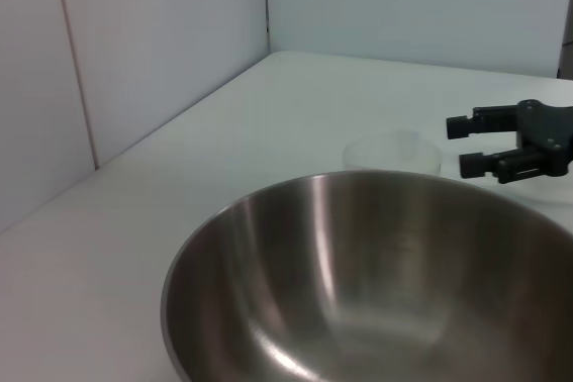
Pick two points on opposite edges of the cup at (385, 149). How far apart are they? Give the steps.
Actual size ≈ 9.3 cm
Opposite edges: (346, 147), (442, 154)
Apparent size = √((442 − 346)² + (154 − 147)²) = 96 px
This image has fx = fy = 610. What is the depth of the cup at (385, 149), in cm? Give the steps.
Depth = focal length × actual size / apparent size = 610 × 9.3 / 96 = 59.1 cm
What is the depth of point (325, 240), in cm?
40.7
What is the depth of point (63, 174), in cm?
56.8
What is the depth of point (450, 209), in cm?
39.2
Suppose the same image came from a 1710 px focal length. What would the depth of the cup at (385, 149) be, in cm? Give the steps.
Depth = focal length × actual size / apparent size = 1710 × 9.3 / 96 = 165.7 cm
